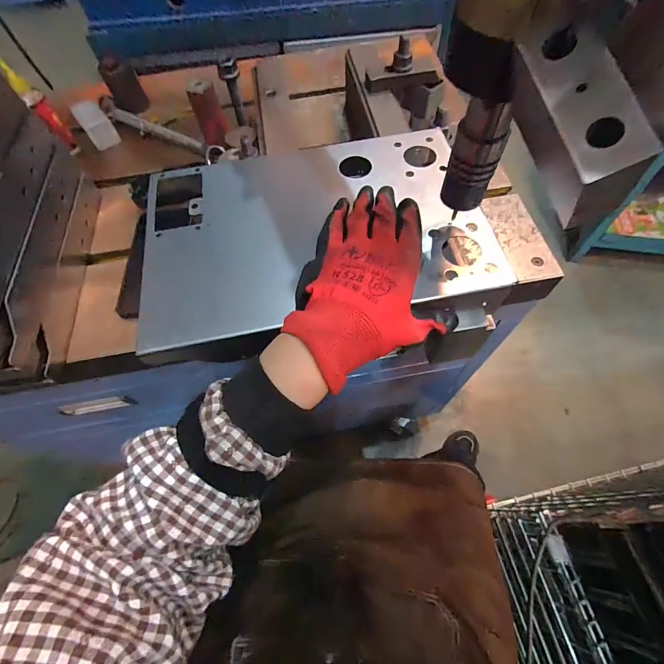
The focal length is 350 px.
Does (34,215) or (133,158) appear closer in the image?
(34,215)

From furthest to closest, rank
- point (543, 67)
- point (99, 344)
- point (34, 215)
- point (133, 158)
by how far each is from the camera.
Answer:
point (133, 158), point (99, 344), point (34, 215), point (543, 67)

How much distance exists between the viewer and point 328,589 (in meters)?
0.426

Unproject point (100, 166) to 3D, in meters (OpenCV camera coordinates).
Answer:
(-0.398, -0.284, 0.602)

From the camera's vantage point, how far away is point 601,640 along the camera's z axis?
497 mm

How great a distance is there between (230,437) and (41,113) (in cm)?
61.7

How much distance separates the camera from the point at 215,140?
0.552 m

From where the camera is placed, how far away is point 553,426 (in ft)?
3.628

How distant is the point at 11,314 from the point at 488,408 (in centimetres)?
122.5

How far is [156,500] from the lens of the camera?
0.211 meters

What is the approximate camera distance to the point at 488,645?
0.388 m

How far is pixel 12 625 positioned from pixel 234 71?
0.543 metres

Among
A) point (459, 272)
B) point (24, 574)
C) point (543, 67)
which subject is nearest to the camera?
point (543, 67)

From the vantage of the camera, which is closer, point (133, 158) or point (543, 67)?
point (543, 67)

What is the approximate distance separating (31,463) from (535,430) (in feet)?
5.585

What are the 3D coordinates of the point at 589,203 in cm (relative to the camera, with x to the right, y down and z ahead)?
(92.2, -46.2, 125.6)

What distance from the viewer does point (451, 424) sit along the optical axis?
110.3 centimetres

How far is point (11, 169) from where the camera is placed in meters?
0.371

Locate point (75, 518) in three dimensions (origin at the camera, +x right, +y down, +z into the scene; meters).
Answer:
(-0.164, 0.119, 0.224)

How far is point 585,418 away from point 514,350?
0.275 meters

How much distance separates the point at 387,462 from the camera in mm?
636

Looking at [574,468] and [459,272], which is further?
[574,468]

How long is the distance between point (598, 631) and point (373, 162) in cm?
70.5
